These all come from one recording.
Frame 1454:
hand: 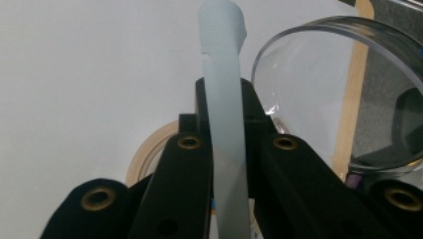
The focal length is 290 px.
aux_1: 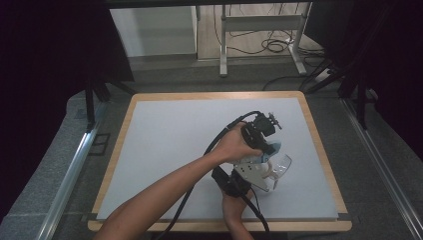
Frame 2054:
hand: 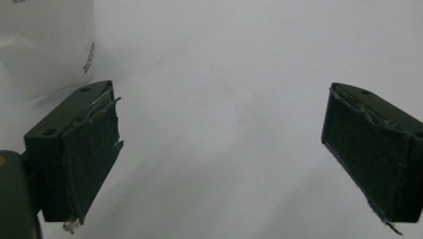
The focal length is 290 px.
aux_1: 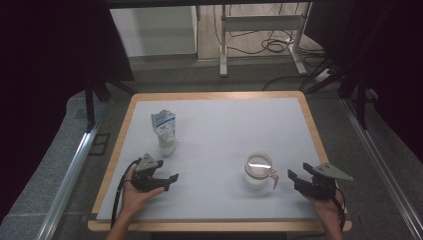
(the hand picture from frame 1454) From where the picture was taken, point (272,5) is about 29.5 cm away.
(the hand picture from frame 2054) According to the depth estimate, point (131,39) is 16.7 cm from the camera.
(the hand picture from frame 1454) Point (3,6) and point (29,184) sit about 16.1 cm from each other.
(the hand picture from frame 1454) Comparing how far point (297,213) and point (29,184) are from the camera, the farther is point (29,184).
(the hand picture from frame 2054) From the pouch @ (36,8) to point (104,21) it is 7.0 cm.
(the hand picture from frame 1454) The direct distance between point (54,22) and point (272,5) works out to 21.4 cm.
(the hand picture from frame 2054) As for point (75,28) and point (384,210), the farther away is point (75,28).
